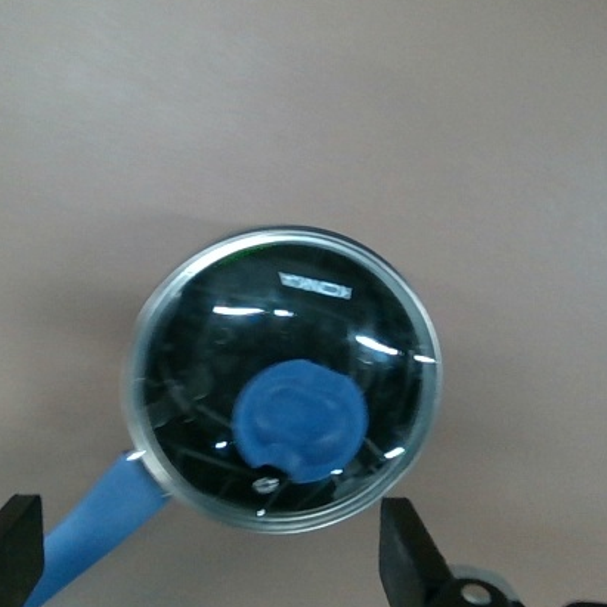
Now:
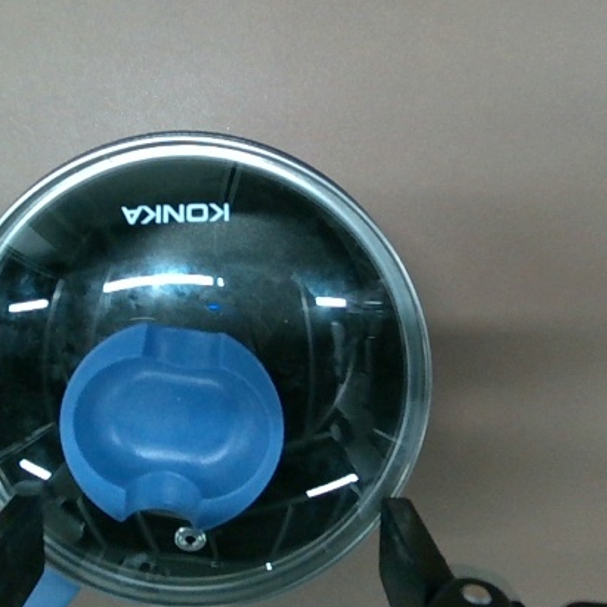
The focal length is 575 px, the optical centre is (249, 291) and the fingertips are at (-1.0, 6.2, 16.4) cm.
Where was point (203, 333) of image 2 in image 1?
[334, 372]
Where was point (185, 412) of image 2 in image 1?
[305, 413]
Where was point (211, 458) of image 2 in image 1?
[313, 442]
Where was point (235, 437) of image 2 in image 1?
[331, 434]
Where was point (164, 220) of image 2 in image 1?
[306, 288]
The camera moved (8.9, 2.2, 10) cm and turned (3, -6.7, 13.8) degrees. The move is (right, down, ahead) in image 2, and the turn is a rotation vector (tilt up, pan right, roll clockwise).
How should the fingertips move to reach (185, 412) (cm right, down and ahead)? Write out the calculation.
Match in image 1: (305, 413)
Lens distortion: small
Corrected for the turn = (305, 413) rotated by (-3, 6.7, -13.8) degrees = (407, 422)
Shift in x = 407 − 185 = 222 px
Pixels from centre = 407 − 249 = 158 px
Depth = (focal length × move right − pixels from centre × move ahead) ÷ shift = (575 × 8.9 − 158 × 10) ÷ 222 = (5117.5 − 1580) ÷ 222 = 3537.5 ÷ 222 = 15.9 cm
Right of the camera = (x − centre x) × depth ÷ focal length = (185 − 249) × 15.9 ÷ 575 = -1.8 cm
Down from the camera = (y − centre y) × depth ÷ focal length = (412 − 291) × 15.9 ÷ 575 = 3.3 cm
From the fingertips = (right, down, depth) − fingertips = (-1.8, 3.3, 15.9) − (-1.0, 6.2, 16.4) = (-0.8, -2.9, -0.5) cm
Between the fingers? no
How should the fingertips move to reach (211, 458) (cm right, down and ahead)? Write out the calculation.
Match in image 1: (313, 442)
Lens distortion: small
Corrected for the turn = (313, 442) rotated by (-3, 6.7, -13.8) degrees = (423, 450)
Shift in x = 423 − 211 = 212 px
Pixels from centre = 423 − 249 = 174 px
Depth = (focal length × move right − pixels from centre × move ahead) ÷ shift = (575 × 8.9 − 174 × 10) ÷ 212 = (5117.5 − 1740) ÷ 212 = 3377.5 ÷ 212 = 15.9 cm
Right of the camera = (x − centre x) × depth ÷ focal length = (211 − 249) × 15.9 ÷ 575 = -1.1 cm
Down from the camera = (y − centre y) × depth ÷ focal length = (458 − 291) × 15.9 ÷ 575 = 4.6 cm
From the fingertips = (right, down, depth) − fingertips = (-1.1, 4.6, 15.9) − (-1.0, 6.2, 16.4) = (-0.1, -1.6, -0.5) cm
Between the fingers? maybe
